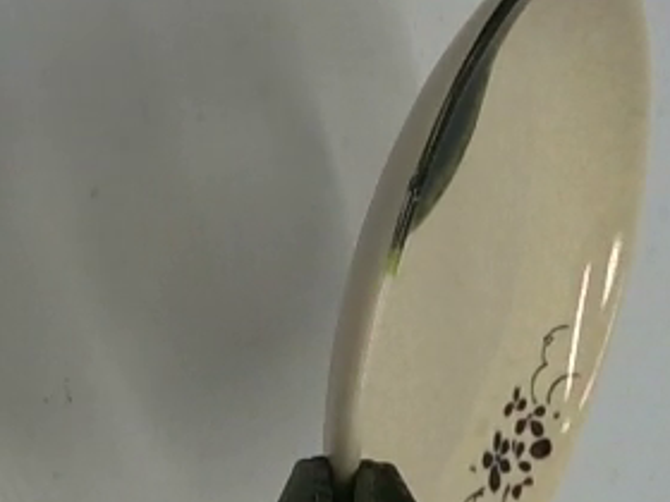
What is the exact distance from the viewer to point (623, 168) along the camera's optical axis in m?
0.231

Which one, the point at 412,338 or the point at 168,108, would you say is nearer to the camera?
the point at 412,338

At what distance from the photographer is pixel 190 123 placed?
10.90 inches

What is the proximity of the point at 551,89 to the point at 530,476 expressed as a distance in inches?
3.57

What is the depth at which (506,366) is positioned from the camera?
21.0 cm

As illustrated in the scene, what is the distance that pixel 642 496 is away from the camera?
46.7 cm

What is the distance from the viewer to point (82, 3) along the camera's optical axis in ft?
0.830

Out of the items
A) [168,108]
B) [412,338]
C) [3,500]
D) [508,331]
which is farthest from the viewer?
[168,108]

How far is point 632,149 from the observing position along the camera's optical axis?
0.761 feet

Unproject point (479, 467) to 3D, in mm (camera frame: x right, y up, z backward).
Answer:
(32, -48, -206)

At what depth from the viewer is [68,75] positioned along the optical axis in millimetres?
251

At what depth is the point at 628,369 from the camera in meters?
0.451

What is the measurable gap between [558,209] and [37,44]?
0.449 feet

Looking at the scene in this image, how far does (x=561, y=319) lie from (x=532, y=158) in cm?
4.3

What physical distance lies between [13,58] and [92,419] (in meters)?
0.097

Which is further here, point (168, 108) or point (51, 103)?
point (168, 108)

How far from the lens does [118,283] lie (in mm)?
262

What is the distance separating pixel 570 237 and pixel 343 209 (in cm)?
11.2

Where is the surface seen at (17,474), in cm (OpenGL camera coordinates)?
(-8.3, -5.9, -24.3)

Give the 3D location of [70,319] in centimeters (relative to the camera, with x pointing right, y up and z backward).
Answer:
(-7.1, -1.8, -25.2)

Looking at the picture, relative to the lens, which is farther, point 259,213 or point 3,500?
point 259,213

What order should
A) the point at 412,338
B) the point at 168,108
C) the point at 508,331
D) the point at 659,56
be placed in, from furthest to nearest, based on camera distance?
the point at 659,56, the point at 168,108, the point at 508,331, the point at 412,338

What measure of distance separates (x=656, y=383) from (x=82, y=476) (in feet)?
1.041
